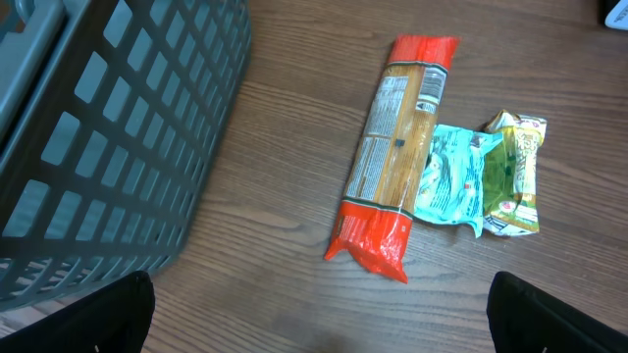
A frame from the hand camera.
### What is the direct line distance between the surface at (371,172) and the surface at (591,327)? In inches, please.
Roughly 11.3 inches.

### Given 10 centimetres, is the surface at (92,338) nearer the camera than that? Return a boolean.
true

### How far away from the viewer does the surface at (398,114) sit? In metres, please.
The depth is 0.361 metres.

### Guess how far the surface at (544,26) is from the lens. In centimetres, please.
43.2 centimetres, roughly.

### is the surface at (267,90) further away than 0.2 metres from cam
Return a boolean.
true

